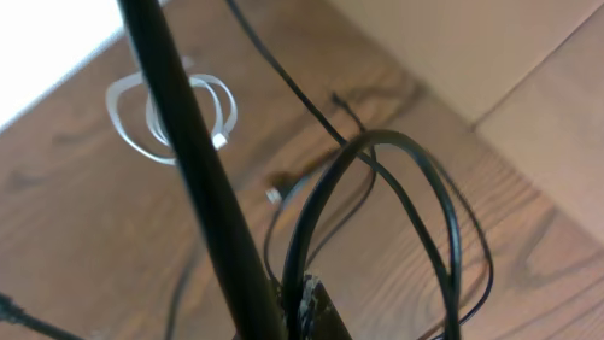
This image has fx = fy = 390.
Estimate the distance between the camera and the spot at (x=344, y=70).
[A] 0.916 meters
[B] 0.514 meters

[B] 0.514 meters

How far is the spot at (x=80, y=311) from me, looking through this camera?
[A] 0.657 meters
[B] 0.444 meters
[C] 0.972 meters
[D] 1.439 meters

[B] 0.444 meters

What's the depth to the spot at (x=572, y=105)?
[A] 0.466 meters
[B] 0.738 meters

[A] 0.466 meters

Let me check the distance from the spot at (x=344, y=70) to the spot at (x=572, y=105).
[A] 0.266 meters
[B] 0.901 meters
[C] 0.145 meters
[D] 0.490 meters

[A] 0.266 meters

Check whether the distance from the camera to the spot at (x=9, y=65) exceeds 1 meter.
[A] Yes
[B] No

[B] No

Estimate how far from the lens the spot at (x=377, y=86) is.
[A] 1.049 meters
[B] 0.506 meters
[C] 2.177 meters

[B] 0.506 meters

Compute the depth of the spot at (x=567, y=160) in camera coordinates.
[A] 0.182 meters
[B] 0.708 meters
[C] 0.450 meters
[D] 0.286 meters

[C] 0.450 meters

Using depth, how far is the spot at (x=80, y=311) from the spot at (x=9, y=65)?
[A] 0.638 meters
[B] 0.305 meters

[B] 0.305 meters

